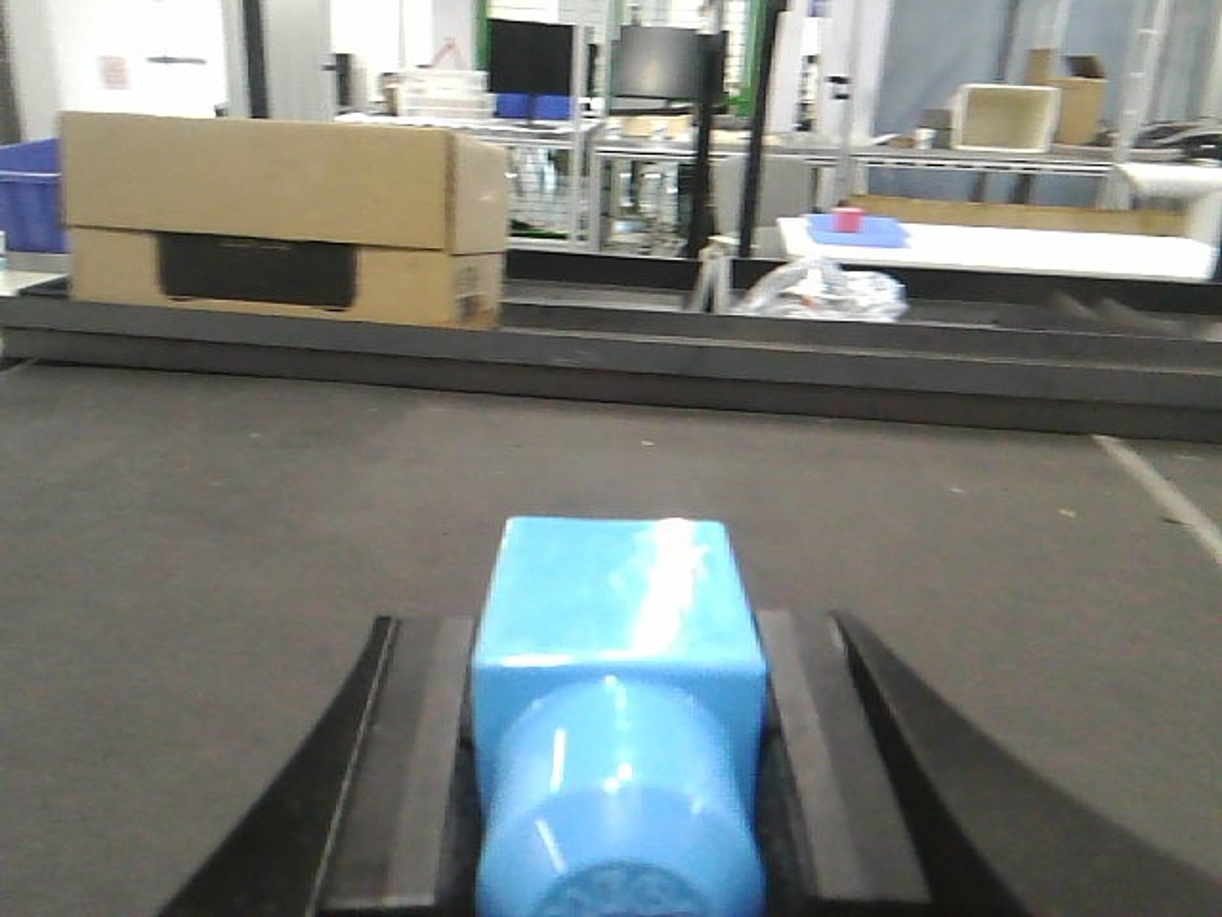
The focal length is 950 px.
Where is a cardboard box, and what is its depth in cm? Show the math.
Pixel: (270, 218)
Edges: (275, 314), (287, 120)
Span in pixels = sqrt((287 - 275)^2 + (314 - 120)^2) = 194 px
True span ≈ 21.7 cm
Distance from the camera = focal length * true span / span in pixels = 950 * 21.7 / 194 = 106.3 cm
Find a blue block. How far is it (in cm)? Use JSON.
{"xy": [615, 575], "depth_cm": 11.2}
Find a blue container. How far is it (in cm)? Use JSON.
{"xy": [29, 191], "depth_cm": 168.7}
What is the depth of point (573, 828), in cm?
8.0
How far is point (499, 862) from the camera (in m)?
0.08
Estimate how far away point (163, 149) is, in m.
1.06
